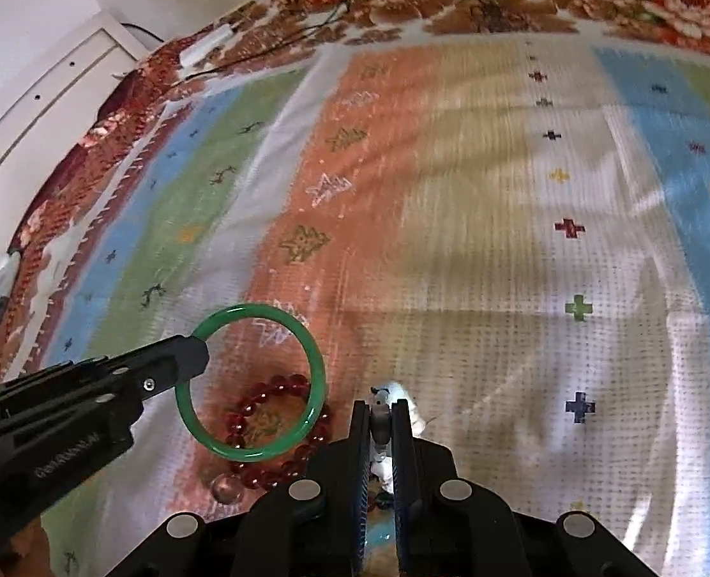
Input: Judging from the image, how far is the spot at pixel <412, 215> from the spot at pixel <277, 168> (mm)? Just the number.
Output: 167
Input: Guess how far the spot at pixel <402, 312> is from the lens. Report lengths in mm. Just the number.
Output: 235
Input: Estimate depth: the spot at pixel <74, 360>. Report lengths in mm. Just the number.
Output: 323
